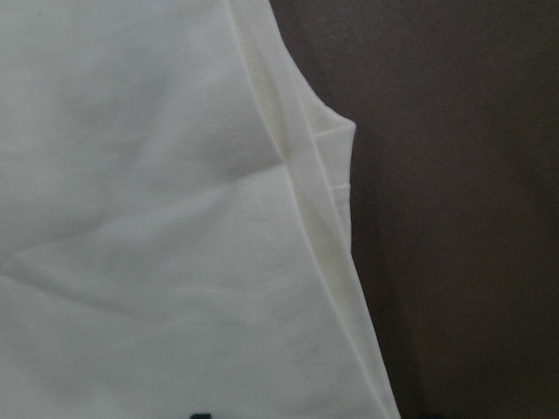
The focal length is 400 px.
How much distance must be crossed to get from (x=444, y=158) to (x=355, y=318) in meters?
0.07

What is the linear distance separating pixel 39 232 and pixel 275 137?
0.10 meters

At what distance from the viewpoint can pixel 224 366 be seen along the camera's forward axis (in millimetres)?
149

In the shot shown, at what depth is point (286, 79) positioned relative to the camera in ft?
0.51

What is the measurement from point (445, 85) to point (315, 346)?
108 mm

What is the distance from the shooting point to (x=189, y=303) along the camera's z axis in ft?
0.50

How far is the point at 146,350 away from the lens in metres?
0.15

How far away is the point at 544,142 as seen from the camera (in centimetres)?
14.7

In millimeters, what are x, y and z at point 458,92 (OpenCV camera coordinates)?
(66, -43, 151)

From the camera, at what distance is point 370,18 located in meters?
0.16

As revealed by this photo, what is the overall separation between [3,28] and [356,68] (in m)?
0.14

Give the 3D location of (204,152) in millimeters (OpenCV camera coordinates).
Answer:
(-29, -22, 156)

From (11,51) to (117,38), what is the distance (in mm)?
45

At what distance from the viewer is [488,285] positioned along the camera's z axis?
5.70 inches

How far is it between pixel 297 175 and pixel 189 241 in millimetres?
48

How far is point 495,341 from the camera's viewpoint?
0.14 metres

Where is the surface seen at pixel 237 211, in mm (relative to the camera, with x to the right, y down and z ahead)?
(-16, 1, 153)

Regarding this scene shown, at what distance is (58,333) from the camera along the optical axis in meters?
0.16
